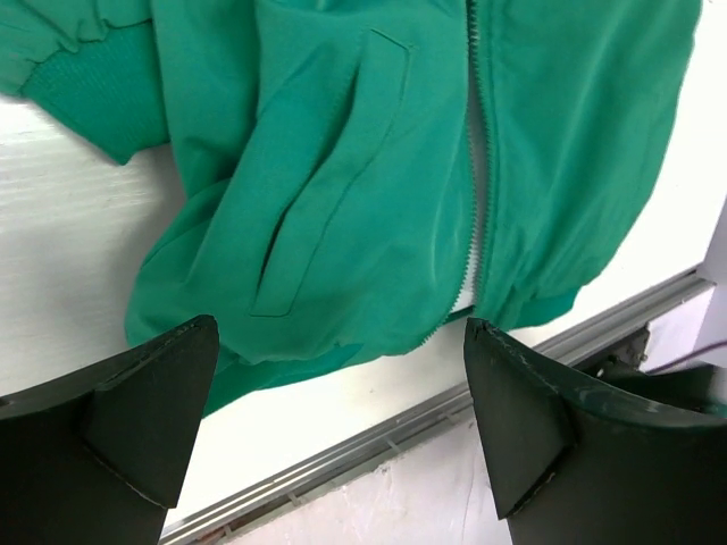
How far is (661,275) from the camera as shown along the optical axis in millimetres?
544

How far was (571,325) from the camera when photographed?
18.39 inches

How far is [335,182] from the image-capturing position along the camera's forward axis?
190 millimetres

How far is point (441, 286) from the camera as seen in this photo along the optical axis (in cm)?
25.6

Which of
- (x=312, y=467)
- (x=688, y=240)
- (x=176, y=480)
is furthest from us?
(x=688, y=240)

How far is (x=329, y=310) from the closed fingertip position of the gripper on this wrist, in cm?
6.1

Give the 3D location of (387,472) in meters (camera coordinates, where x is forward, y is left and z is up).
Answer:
(0.379, -0.028, -0.167)

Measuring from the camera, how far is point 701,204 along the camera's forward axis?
53.3 cm

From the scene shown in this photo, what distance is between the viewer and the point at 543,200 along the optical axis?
0.28 meters

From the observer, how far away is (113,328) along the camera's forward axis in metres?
0.21

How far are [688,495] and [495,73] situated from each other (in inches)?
9.62

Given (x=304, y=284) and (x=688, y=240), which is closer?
(x=304, y=284)

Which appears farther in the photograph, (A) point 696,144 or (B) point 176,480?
(A) point 696,144

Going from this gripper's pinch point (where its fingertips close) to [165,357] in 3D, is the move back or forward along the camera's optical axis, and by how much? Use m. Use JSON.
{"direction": "back", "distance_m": 0.039}

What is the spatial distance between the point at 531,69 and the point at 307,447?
0.28m

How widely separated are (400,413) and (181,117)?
279 millimetres

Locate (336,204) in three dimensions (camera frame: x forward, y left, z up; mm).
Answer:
(194, 8, 31)

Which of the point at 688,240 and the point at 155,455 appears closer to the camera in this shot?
the point at 155,455

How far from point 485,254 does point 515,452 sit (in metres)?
0.20

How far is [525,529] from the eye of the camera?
3.76 inches

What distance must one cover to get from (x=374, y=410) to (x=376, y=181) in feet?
0.67

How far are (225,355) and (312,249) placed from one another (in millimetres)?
68

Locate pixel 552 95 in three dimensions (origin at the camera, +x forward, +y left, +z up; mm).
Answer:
(259, -116, 106)

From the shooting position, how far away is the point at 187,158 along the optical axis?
0.588ft

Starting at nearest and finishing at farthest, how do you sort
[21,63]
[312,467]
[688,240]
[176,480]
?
[176,480] < [21,63] < [312,467] < [688,240]

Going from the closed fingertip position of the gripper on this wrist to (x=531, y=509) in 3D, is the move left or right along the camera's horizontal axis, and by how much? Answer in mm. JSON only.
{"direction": "right", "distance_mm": 42}

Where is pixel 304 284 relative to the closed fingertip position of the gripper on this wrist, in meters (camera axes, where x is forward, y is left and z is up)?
(0.051, 0.017, 0.013)
